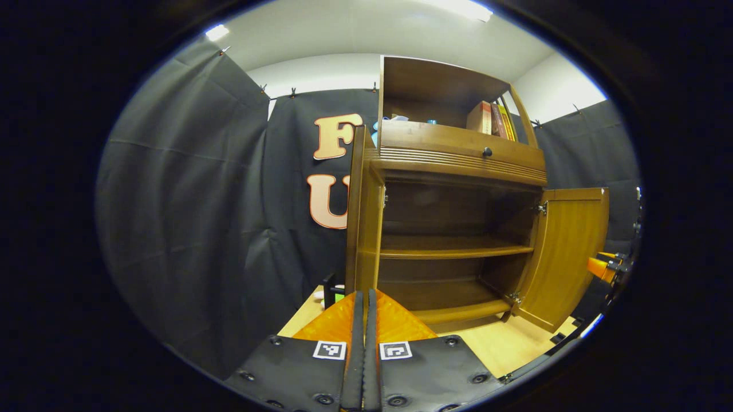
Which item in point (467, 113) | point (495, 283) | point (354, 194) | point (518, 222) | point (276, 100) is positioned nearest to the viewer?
point (354, 194)

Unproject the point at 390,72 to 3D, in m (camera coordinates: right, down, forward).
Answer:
(0.112, -0.689, 0.599)

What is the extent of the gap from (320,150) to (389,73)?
0.597 meters

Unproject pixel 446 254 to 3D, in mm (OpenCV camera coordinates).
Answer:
(217, 140, 439)

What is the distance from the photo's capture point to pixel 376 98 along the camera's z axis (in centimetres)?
96.4

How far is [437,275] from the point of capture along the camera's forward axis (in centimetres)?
78.6

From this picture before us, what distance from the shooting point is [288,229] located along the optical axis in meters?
0.984

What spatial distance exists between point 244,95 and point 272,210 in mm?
793

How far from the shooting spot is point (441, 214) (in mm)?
748

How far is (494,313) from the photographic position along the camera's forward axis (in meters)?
0.441

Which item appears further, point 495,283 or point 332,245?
point 332,245

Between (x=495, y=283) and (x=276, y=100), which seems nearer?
(x=495, y=283)

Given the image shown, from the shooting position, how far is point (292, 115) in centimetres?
99.5

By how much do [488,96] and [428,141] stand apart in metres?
0.689

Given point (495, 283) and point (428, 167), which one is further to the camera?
point (495, 283)

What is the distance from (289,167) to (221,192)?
1.488 ft

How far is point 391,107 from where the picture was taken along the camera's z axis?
791 millimetres

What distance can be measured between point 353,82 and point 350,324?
4.862ft

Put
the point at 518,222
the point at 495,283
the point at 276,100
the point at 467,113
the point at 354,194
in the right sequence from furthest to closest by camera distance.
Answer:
1. the point at 276,100
2. the point at 467,113
3. the point at 495,283
4. the point at 518,222
5. the point at 354,194

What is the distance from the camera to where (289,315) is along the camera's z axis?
3.049 feet

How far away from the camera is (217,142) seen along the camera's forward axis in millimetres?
549

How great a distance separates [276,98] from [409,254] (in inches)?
54.48

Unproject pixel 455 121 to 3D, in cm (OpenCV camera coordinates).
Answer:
(46.6, -50.7, 76.5)
